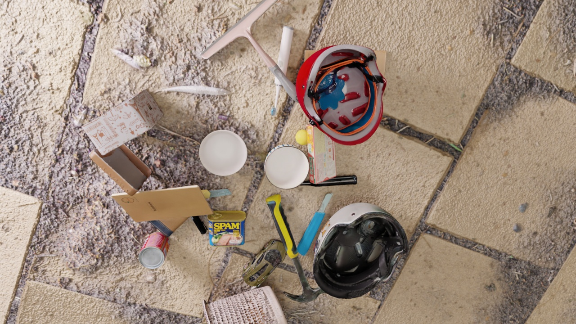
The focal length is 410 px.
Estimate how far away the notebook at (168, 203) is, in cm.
102.1
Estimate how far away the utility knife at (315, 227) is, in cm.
116.4
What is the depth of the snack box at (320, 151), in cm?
108.1
